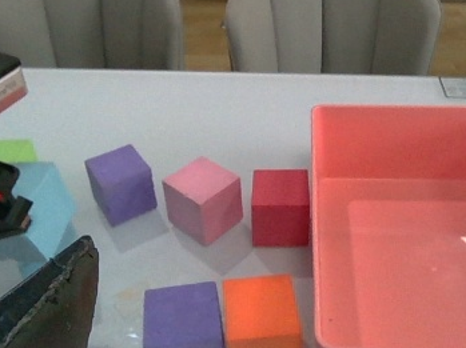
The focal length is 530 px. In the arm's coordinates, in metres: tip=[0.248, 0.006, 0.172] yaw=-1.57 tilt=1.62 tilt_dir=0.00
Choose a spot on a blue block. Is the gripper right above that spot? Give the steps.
Blue block: pixel (51, 196)
Spot straight below the gripper: below the image
Offset right in the image ≈ -0.215 m
Offset up in the image ≈ 0.327 m
Image right, in the arm's axes = (cos(yaw), sin(yaw)) = (cos(-1.57), sin(-1.57)) = (0.001, -1.000)
Image up, in the arm's axes = (-sin(yaw), cos(yaw)) = (1.000, 0.001)
Move = offset right × image right + offset up × image up = -0.215 × (0.001, -1.000) + 0.327 × (1.000, 0.001) = (0.327, 0.215) m
Goal = tip + move = (0.248, 0.006) + (0.327, 0.215) = (0.575, 0.221) m
Distance to move = √(0.327² + 0.215²) = 0.391 m
Lined up (within 0.02 m)? 0.391 ≥ 0.02, so no
